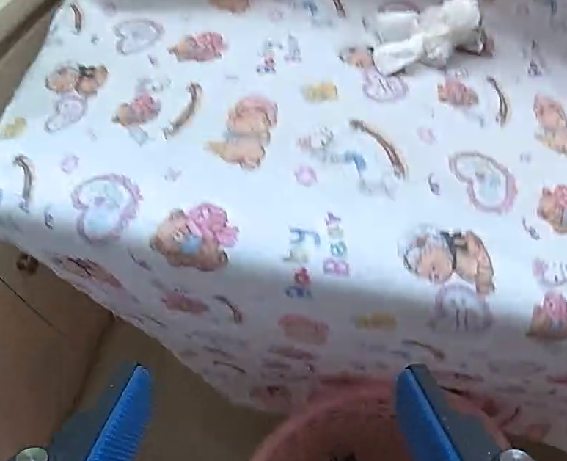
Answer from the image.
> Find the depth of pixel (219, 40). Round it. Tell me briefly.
0.24 m or so.
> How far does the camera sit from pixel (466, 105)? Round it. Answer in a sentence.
The depth is 0.22 m.
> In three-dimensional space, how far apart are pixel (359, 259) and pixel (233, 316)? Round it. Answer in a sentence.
They're about 0.07 m apart.
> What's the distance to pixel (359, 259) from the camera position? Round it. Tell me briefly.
Roughly 0.16 m from the viewpoint.
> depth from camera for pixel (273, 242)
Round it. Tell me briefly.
About 0.17 m.
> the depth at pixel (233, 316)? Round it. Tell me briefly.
Estimated at 0.21 m.
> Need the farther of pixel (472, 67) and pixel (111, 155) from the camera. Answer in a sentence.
Pixel (472, 67) is farther.
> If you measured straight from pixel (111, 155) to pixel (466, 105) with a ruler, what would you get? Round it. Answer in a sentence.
The distance is about 0.18 m.
